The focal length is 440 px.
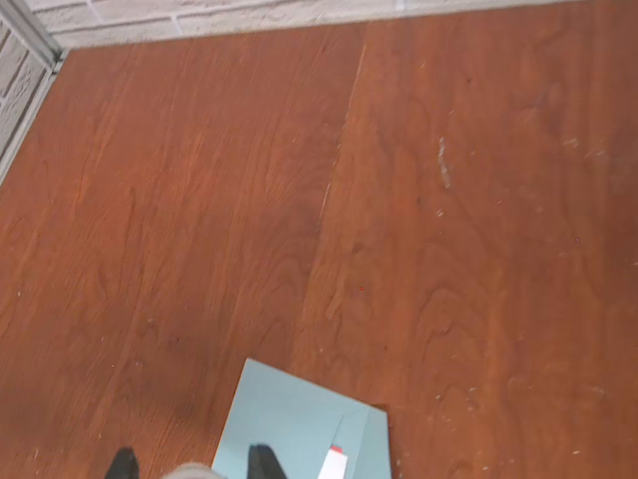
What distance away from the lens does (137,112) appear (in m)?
0.580

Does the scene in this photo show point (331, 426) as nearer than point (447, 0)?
Yes

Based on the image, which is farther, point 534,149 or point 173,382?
point 534,149

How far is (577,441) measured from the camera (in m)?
0.361

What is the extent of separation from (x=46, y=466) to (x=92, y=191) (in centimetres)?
31.6

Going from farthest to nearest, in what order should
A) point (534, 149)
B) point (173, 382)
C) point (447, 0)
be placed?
1. point (447, 0)
2. point (534, 149)
3. point (173, 382)

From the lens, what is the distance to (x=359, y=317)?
16.31 inches

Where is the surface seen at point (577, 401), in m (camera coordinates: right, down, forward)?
(0.168, 0.104, 0.370)

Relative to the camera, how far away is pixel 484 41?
19.99 inches

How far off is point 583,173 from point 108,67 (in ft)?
2.017

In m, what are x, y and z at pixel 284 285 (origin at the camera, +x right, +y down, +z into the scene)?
(-0.038, 0.042, 0.437)

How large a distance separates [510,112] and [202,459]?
1.351ft

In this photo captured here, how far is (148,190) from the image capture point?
51.9 cm

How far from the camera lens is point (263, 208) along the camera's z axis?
478 millimetres

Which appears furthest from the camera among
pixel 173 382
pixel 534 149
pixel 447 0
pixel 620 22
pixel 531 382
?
pixel 447 0

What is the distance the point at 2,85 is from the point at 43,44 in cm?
10.8

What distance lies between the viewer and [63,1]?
24.51 inches

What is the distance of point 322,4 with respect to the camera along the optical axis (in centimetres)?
57.6

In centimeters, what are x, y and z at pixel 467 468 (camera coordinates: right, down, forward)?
(9.8, 15.2, 36.1)

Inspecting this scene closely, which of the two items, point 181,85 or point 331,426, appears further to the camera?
point 181,85

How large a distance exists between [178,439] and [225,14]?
0.524 meters

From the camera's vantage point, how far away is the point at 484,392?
0.379 metres

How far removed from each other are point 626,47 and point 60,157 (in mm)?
652
